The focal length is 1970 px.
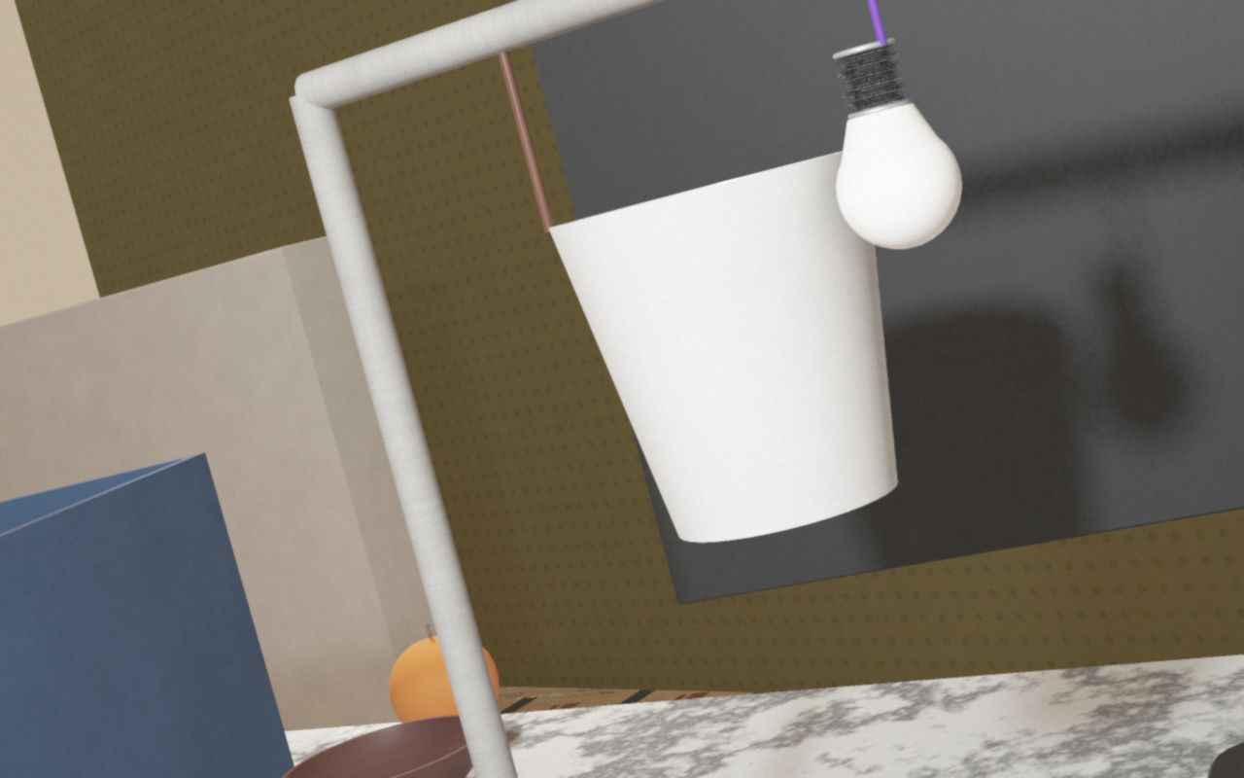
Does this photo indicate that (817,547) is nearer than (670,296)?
No

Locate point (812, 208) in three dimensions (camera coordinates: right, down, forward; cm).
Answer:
(5.0, -4.7, 51.2)

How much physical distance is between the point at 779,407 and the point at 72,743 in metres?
0.607

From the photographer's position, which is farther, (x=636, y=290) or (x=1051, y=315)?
(x=1051, y=315)

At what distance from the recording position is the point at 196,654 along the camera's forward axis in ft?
3.718

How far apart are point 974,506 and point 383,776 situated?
20.06 inches

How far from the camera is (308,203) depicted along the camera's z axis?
495.8 centimetres

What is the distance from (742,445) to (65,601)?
0.604 metres

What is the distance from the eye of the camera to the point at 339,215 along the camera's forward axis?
22.89 inches

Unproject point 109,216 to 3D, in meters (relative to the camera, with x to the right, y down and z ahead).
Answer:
(-1.487, -0.500, 5.714)

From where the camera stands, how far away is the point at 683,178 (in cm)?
80.7

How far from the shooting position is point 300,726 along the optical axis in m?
3.111

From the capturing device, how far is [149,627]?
109.2cm

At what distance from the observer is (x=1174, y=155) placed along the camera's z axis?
0.734 meters

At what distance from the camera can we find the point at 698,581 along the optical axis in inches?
32.97

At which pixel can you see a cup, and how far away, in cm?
(743, 348), 51.3 cm

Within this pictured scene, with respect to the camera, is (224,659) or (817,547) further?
(224,659)

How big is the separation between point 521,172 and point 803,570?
11.698 ft
